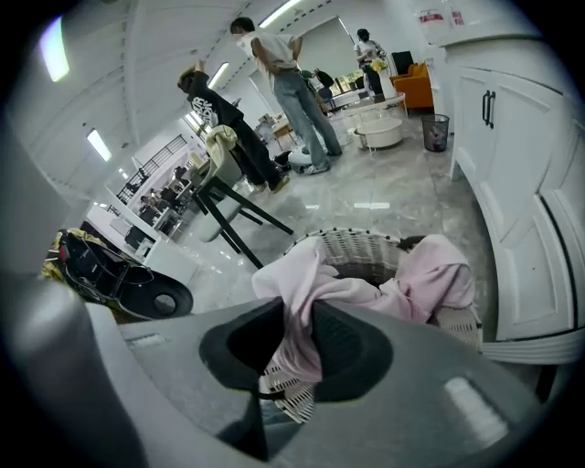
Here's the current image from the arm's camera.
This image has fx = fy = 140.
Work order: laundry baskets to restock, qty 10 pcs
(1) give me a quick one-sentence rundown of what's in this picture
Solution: A gripper is holding pink fabric over a woven basket in a bright open room, with a white cabinet on the right and people standing in the background.
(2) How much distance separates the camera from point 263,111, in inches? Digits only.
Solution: 147.0
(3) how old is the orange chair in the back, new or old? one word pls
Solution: Unknown
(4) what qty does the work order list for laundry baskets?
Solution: The work order lists 10 pcs.
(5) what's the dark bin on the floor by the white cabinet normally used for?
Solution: It's normally used for holding trash.
